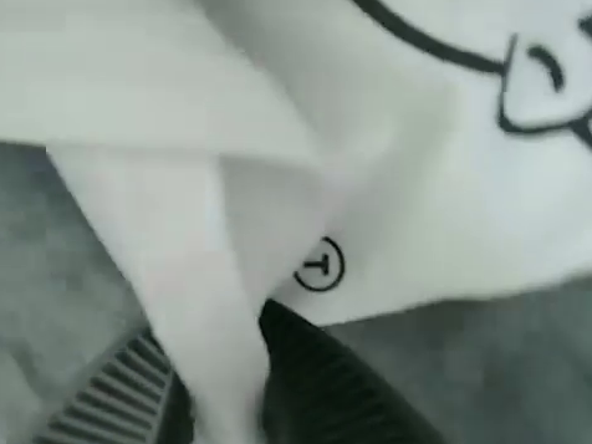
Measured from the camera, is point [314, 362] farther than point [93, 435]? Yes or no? Yes.
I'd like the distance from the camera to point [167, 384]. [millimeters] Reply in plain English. Approximately 121 millimeters.
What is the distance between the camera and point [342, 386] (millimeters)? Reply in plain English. Maybe 127 millimeters.
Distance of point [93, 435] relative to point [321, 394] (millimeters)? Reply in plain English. It comes to 47 millimeters.
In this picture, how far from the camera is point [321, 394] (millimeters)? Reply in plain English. Close to 124 millimeters.
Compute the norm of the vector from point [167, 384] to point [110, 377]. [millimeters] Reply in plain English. 12 millimeters or so.
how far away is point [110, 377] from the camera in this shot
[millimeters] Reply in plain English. The camera is 120 millimeters from point [110, 377].
